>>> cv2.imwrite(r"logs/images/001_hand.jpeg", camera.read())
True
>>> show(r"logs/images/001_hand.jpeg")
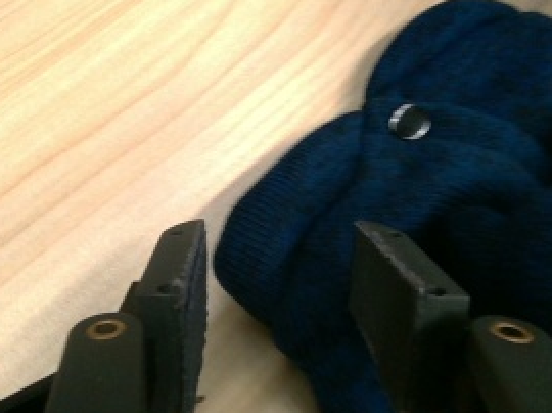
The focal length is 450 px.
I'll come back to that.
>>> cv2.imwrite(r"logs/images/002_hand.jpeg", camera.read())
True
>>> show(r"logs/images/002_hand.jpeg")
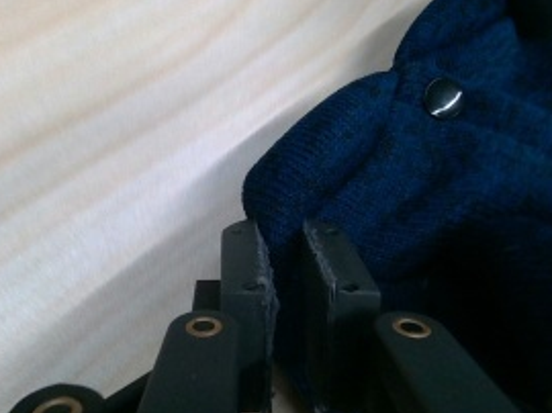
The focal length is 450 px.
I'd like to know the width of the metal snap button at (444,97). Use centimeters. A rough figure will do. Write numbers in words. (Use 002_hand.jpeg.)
One centimetre.
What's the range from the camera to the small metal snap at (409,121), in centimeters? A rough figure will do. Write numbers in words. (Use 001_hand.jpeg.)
Fourteen centimetres.
